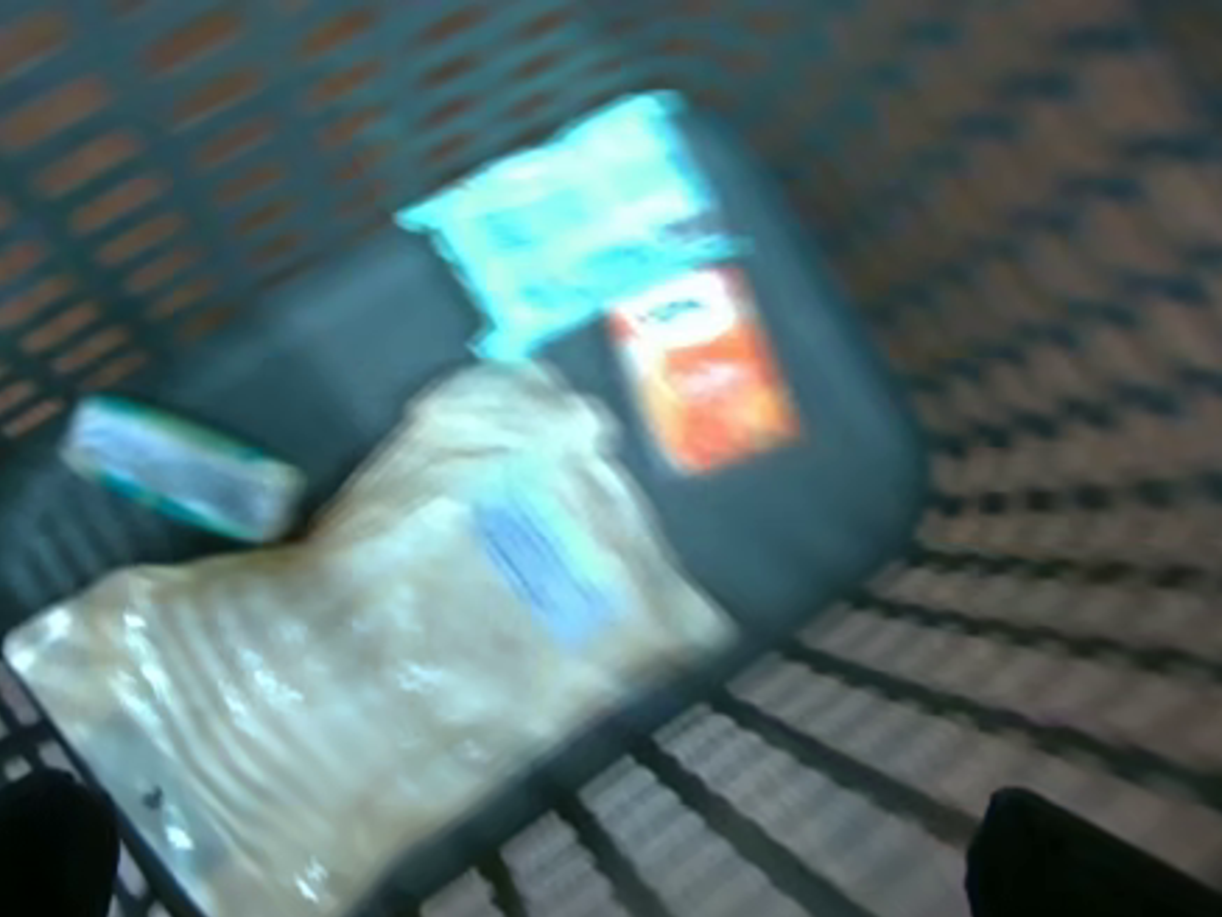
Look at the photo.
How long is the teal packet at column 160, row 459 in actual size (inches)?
3.2
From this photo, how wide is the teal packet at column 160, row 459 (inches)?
1.2
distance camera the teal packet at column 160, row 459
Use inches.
12.0
